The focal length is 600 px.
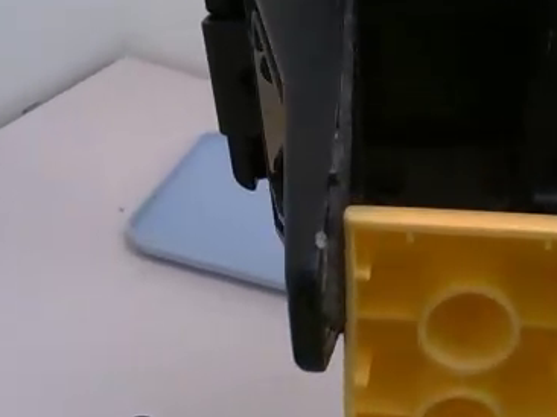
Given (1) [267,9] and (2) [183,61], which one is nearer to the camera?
(1) [267,9]

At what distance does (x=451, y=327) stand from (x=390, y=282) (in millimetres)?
10

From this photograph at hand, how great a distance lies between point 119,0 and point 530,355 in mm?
889

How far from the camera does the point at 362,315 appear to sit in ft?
0.236

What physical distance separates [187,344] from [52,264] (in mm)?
132

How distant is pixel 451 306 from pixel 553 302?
12mm

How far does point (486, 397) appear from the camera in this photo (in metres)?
0.073

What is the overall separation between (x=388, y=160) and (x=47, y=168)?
0.538 meters

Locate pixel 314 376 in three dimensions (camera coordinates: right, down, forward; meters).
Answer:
(0.027, 0.125, 0.440)

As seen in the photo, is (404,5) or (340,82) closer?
(340,82)

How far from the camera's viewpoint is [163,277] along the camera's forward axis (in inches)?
19.89

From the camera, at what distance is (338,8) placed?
90 millimetres

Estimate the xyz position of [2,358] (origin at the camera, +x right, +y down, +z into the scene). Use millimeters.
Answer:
(-174, 96, 403)

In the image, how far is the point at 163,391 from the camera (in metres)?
0.403

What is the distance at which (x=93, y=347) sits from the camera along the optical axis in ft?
1.393

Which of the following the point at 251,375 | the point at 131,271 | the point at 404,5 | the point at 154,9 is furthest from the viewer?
the point at 154,9

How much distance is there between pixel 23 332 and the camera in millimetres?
426

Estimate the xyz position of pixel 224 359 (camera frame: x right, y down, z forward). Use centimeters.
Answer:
(-3.8, 11.0, 43.8)

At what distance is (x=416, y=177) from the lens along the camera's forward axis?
132mm

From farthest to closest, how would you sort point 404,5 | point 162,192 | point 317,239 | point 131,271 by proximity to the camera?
point 162,192, point 131,271, point 404,5, point 317,239

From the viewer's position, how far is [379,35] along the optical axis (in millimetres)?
125
